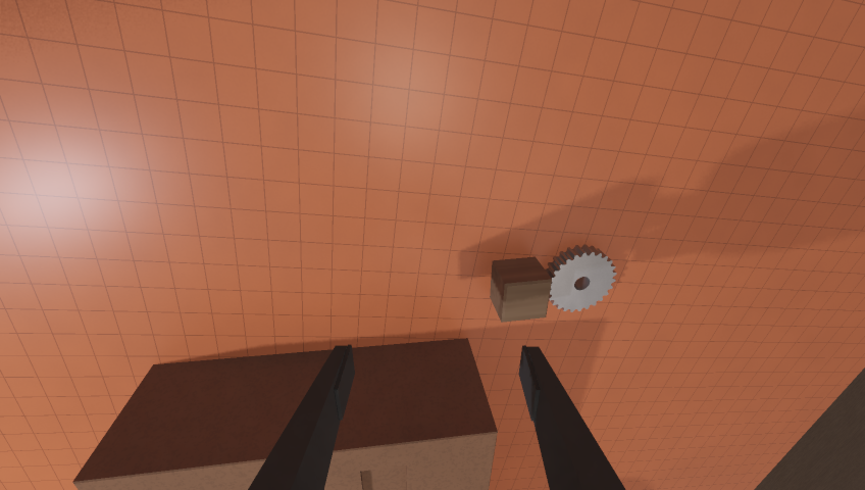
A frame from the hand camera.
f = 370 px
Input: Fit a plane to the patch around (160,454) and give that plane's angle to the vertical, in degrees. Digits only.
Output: 0
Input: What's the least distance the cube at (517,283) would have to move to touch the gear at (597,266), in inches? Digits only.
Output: 0.2
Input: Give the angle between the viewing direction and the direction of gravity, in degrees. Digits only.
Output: 29
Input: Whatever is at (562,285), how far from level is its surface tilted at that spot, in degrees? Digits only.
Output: 0
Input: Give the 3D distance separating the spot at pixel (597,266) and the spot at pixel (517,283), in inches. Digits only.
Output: 1.9
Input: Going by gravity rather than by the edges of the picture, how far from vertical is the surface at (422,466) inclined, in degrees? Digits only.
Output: 90
